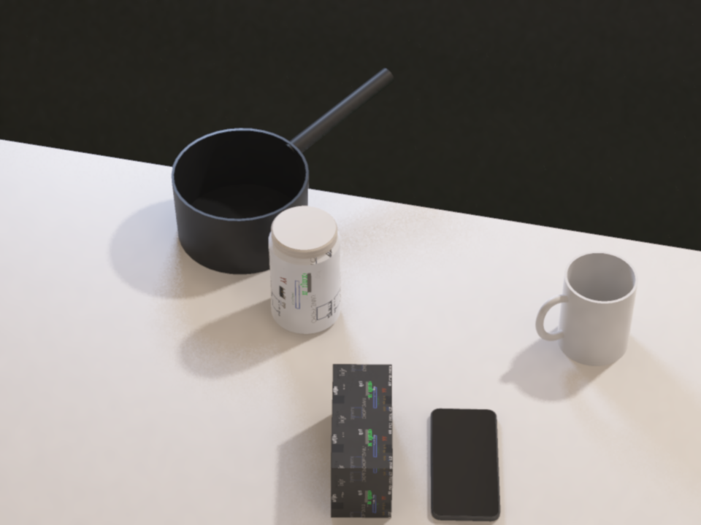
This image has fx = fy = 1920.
Operator: Looking at this photo, is the mug near [591, 320] farther from the camera than point [481, 36]? Write 1 for yes and 0 for no.
Robot: 0
Operator: At what distance from the camera does the pot near [248, 186] appear? A rough figure will do.
Robot: 2.5 meters
Operator: Depth to the jar near [304, 270], please. A rough figure will do.
Robot: 2.2 meters
Operator: Roughly how far is the jar near [304, 270] from point [675, 426] in the actual scene? A rough figure will do.
Robot: 0.5 meters
Operator: i need the depth for the box near [361, 441]
A rough figure will do.
Robot: 2.1 meters
Operator: Which one is more in the foreground, point [613, 12] or point [350, 391]?
Robot: point [350, 391]
Operator: What depth does the camera see point [352, 101] at? A rough figure will do.
Robot: 2.4 meters
